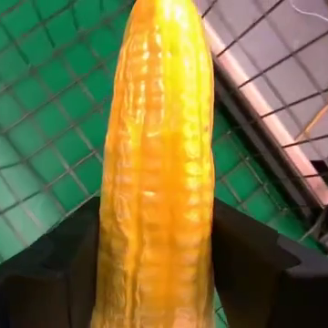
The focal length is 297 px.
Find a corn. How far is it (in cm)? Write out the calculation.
Pixel: (154, 164)
Opposite edges: (104, 162), (213, 167)
Span in pixels = √((213 − 104)² + (167 − 162)²) = 109 px
Actual span ≈ 3.2 cm
Distance from the camera = focal length × actual span / span in pixels = 297 × 3.2 / 109 = 8.7 cm
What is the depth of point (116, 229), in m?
0.08
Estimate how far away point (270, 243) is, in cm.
7.2
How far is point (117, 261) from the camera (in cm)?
8.2
